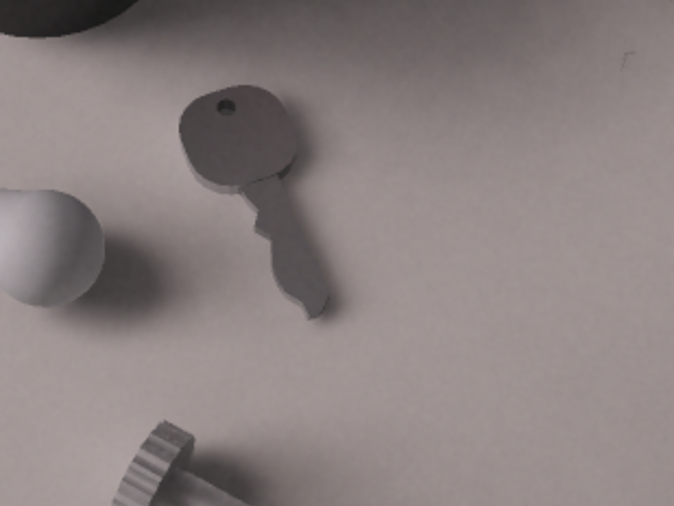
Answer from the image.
1. From the camera, how far is the bulb at <16, 234>? Tell me briefly.
Estimated at 18.3 cm.
2. Can you tell if the key at <256, 173> is more than 12 cm away from the camera?
yes
3. Let me know the depth of point <73, 467>. Tell me briefly.
Roughly 18.8 cm.
4. What distance separates point <151, 73> from the camera? Tell me briefly.
Point <151, 73> sits about 22.5 cm away.
5. Is point <387, 162> or is point <81, 278> the farther one from the camera? Tell me briefly.
I'd go with point <387, 162>.
